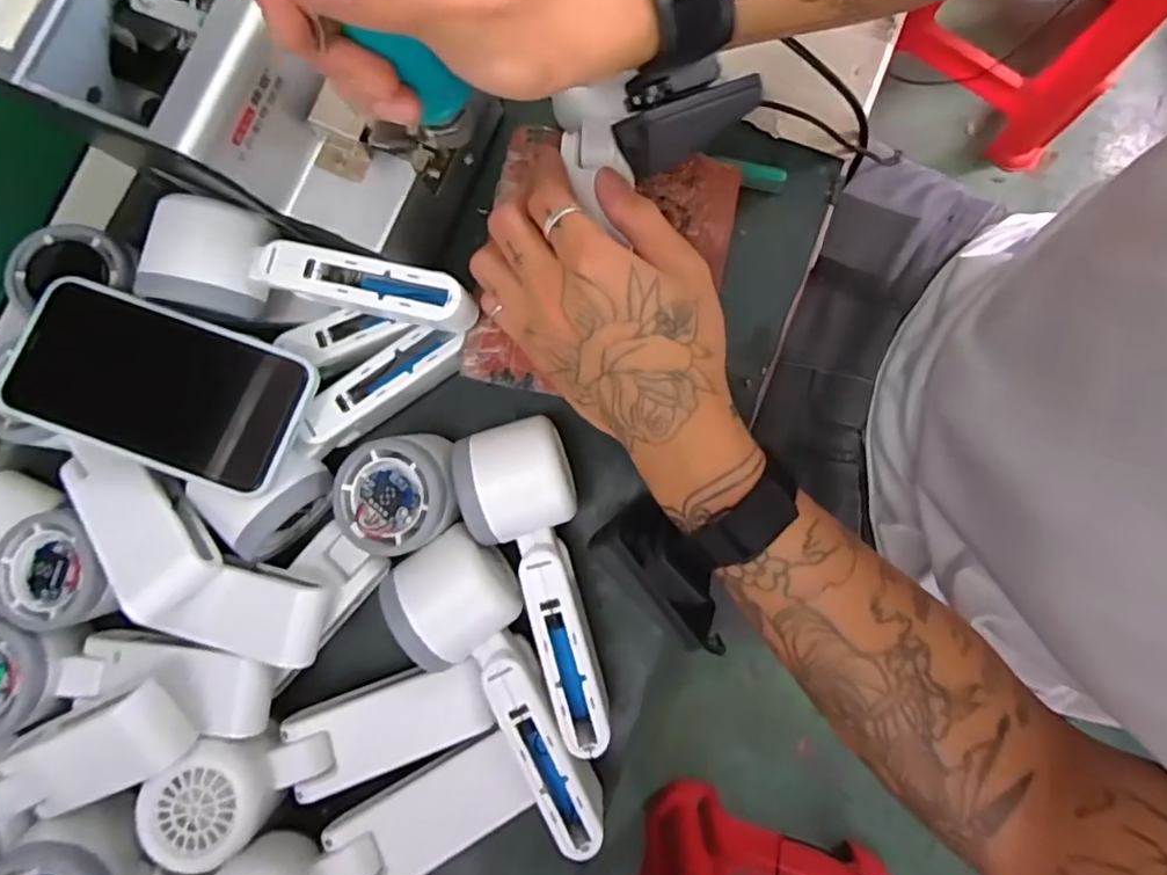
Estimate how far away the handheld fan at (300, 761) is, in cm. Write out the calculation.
Edges: (139, 842), (475, 670)
Actual size: about 18.9 cm
Size in pixels = sqrt((475 - 139)^2 + (842 - 670)^2) = 377 px
Focal length: about 670 px
Depth = focal length * actual size / size in pixels = 670 * 18.9 / 377 = 33.6 cm
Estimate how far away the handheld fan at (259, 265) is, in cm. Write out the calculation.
Edges: (144, 239), (468, 325)
Actual size: about 17.2 cm
Size in pixels = sqrt((468 - 144)^2 + (325 - 239)^2) = 335 px
Depth = focal length * actual size / size in pixels = 670 * 17.2 / 335 = 34.4 cm
